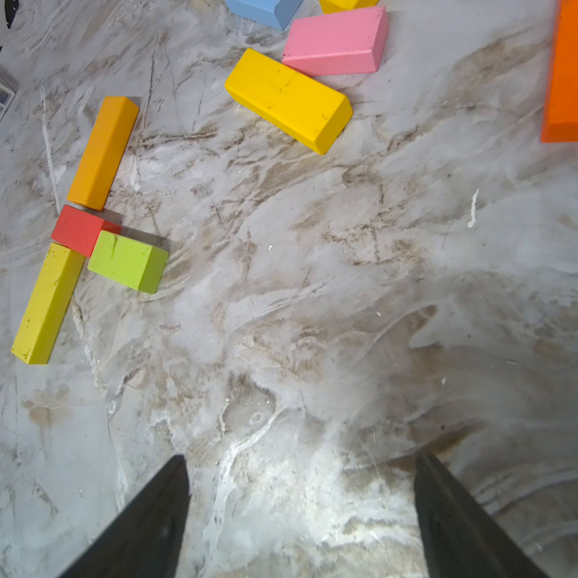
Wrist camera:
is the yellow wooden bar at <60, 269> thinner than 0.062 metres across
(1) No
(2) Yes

2

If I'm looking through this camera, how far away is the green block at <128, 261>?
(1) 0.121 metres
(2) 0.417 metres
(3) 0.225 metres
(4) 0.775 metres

3

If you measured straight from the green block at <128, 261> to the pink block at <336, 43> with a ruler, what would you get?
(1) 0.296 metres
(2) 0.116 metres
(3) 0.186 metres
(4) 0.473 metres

3

